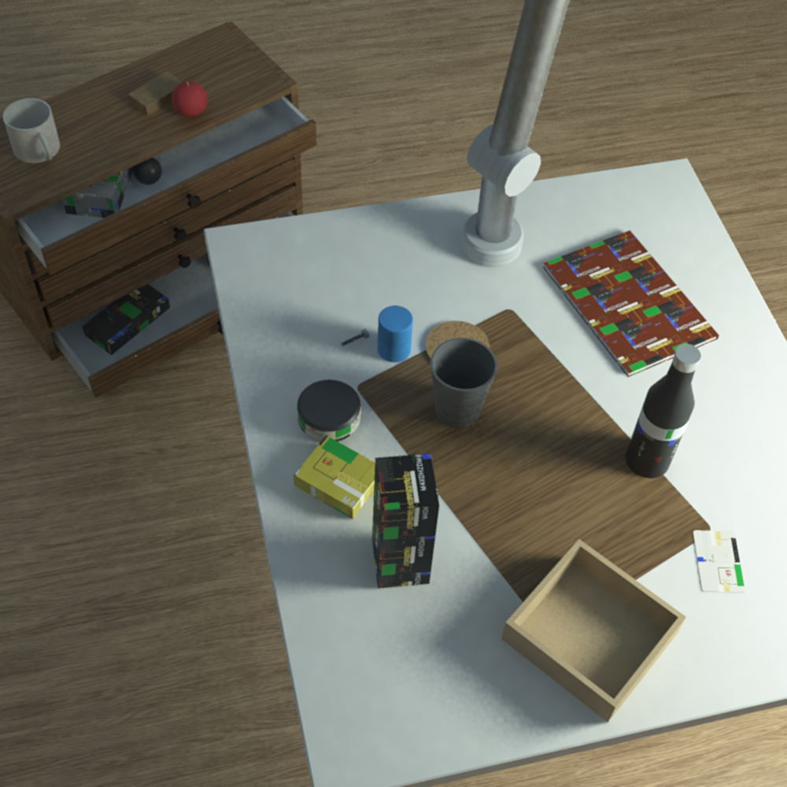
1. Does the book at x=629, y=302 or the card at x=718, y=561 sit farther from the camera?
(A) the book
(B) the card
A
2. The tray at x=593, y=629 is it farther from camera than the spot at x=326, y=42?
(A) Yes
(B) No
B
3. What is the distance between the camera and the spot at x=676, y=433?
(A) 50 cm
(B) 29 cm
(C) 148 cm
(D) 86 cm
C
